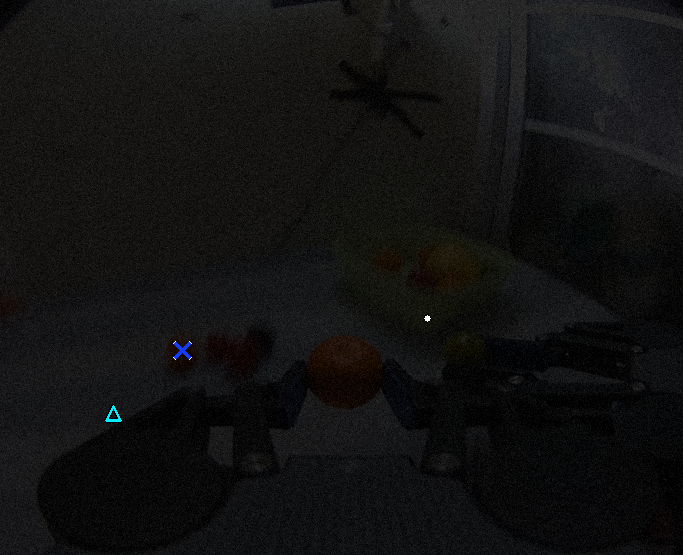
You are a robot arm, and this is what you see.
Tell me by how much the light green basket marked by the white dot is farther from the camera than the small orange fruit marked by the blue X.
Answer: 0.051 m
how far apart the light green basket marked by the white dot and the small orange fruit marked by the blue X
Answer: 0.219 m
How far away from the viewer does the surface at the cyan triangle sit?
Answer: 0.188 m
